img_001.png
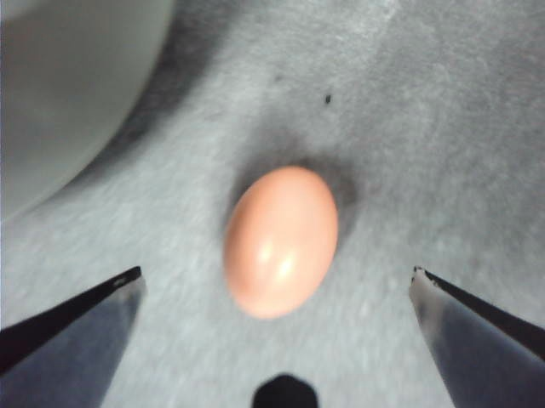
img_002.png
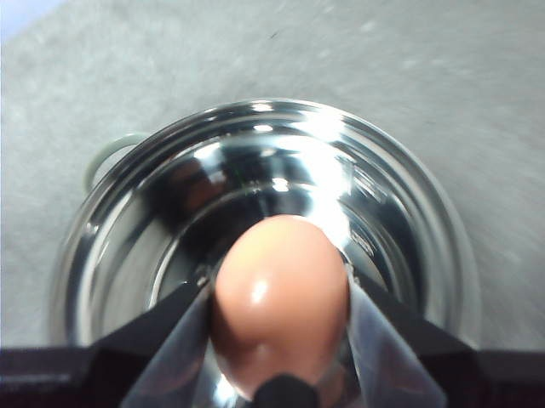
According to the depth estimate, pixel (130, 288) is 271 mm from the camera.
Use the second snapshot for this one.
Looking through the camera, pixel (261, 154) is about 263 mm away.
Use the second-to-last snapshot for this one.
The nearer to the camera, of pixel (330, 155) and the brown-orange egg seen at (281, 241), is the brown-orange egg seen at (281, 241).
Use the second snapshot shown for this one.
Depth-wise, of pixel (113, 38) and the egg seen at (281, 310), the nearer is the egg seen at (281, 310).
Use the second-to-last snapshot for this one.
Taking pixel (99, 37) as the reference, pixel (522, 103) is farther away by 50 mm.
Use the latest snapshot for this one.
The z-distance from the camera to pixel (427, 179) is 223 mm.
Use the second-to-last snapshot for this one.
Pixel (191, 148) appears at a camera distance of 176 mm.
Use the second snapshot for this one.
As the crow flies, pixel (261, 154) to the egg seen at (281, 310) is 173 mm.
